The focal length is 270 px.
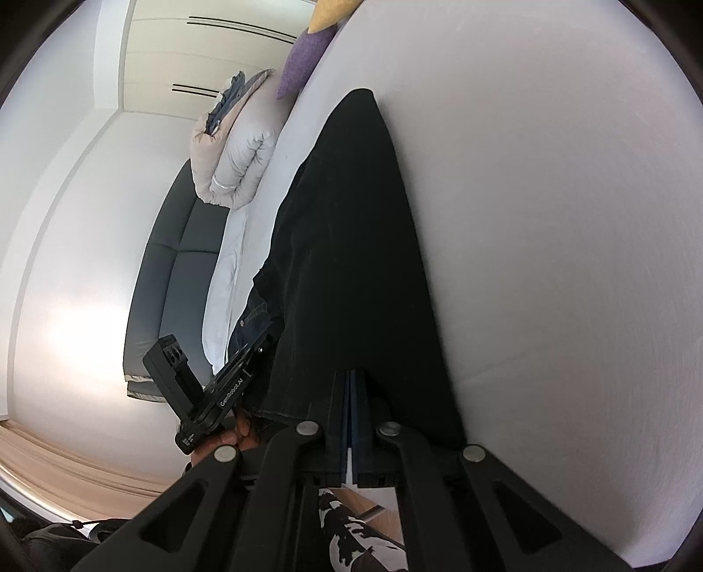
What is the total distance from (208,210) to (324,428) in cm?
195.5

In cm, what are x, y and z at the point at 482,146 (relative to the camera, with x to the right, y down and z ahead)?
(5.0, -6.1, 8.3)

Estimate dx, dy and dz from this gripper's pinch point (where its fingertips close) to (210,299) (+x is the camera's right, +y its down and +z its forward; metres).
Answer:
(-0.741, -0.052, 1.124)

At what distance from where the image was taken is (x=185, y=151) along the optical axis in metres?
1.730

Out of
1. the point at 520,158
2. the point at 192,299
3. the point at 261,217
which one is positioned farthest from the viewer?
the point at 192,299

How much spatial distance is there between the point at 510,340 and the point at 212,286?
147.1cm

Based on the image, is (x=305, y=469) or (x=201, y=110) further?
(x=201, y=110)

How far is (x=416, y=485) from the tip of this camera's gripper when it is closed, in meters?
0.078

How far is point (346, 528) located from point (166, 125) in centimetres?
298.5

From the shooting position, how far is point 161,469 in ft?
3.720

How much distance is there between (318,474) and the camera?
0.063 metres

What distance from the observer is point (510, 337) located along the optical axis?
70mm

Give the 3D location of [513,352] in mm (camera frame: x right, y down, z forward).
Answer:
(47, 15, 68)

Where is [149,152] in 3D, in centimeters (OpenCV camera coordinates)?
(-177.5, -130.9, 155.6)

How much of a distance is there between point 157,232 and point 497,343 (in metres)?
1.996

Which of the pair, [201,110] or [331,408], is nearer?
[331,408]

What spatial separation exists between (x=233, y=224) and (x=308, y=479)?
5.028 feet

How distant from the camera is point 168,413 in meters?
1.269

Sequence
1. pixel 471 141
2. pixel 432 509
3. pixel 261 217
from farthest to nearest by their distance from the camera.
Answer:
pixel 261 217
pixel 471 141
pixel 432 509

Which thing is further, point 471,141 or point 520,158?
point 471,141

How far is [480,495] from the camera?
4.8 centimetres

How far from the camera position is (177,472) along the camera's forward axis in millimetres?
1179

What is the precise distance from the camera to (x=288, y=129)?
2.311 ft

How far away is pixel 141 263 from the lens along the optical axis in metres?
1.355

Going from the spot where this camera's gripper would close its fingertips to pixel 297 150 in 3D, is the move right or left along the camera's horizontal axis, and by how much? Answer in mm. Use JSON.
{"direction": "left", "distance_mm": 108}

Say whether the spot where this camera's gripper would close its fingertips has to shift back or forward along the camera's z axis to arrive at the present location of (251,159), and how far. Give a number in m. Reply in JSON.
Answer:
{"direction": "forward", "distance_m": 0.834}

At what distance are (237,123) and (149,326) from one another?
48.43 inches
